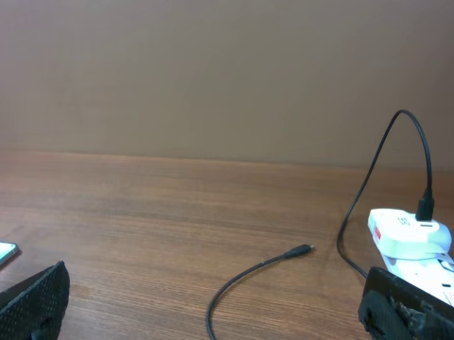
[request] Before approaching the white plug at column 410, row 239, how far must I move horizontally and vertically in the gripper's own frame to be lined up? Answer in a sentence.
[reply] Shift 197 mm to the right and 124 mm down.
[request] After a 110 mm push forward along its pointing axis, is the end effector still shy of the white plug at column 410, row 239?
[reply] Yes
